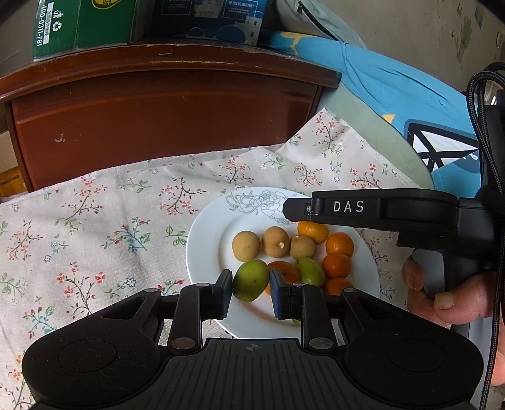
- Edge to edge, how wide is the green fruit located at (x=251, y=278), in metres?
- 0.021 metres.
